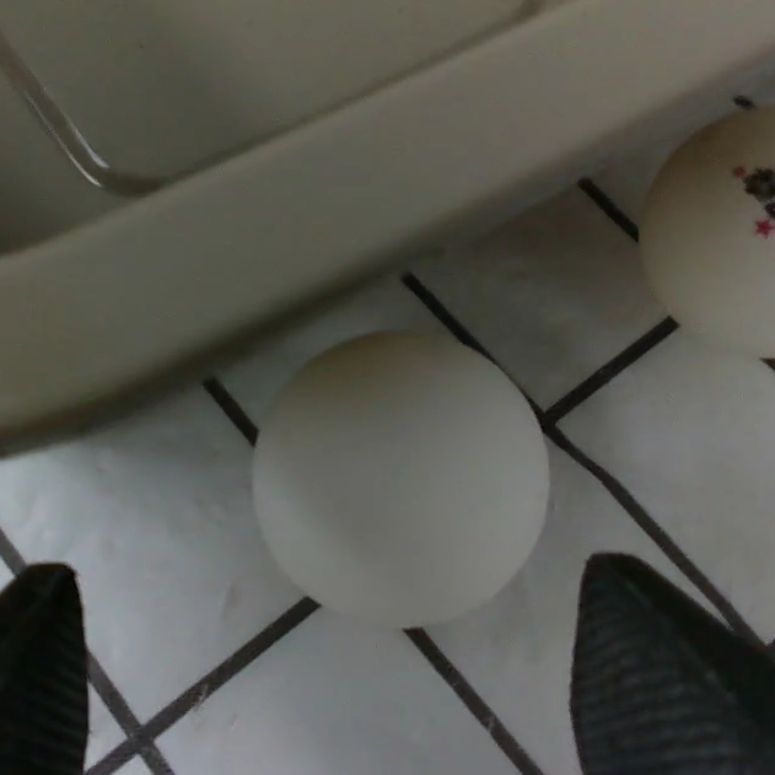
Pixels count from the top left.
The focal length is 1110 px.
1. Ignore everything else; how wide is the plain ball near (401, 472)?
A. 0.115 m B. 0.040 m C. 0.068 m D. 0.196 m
B
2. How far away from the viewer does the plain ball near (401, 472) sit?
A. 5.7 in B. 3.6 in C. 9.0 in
A
